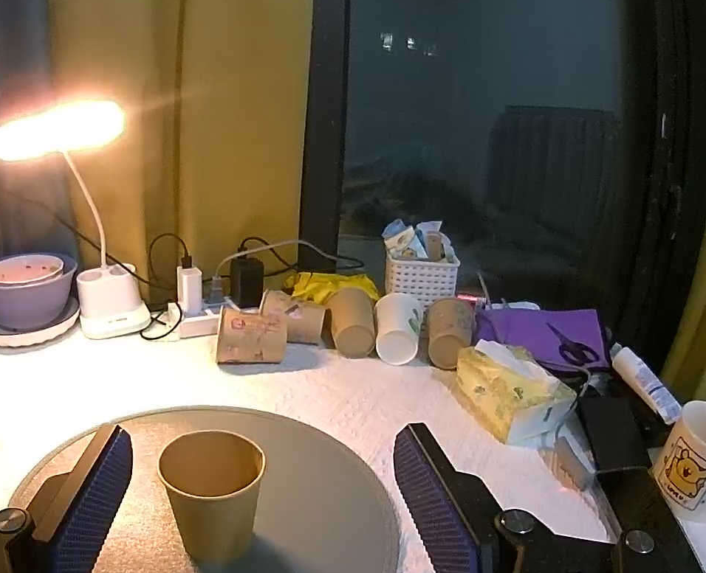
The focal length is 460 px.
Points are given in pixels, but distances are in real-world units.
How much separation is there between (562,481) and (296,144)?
53.1cm

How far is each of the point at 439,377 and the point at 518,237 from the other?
0.506 meters

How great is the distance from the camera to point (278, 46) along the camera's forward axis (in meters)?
0.542

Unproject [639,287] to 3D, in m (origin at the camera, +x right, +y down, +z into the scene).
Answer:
(0.723, -0.006, 0.974)

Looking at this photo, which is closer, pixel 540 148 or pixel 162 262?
pixel 162 262

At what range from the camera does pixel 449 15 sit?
70.8 centimetres

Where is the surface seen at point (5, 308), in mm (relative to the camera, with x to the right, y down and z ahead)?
(-453, 25, 471)

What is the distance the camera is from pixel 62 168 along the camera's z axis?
1.731 ft

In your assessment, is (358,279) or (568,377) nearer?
(568,377)

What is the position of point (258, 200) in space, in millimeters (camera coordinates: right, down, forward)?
(-134, -125, 637)

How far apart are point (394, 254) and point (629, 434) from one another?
15.55 inches

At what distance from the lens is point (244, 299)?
0.633 meters

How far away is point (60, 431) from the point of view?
36.1 cm

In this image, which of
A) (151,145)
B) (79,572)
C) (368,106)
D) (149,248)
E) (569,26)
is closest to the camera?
(79,572)

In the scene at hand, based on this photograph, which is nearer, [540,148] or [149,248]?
[149,248]

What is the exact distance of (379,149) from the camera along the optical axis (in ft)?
2.425

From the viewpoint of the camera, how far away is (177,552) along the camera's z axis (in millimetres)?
265

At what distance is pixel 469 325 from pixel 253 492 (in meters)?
0.408

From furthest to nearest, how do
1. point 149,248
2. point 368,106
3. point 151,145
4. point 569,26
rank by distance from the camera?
point 569,26
point 368,106
point 149,248
point 151,145

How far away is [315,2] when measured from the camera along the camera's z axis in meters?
0.602

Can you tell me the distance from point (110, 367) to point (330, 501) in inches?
12.73

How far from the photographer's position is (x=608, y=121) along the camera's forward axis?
95.9cm

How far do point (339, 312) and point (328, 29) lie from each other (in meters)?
0.432
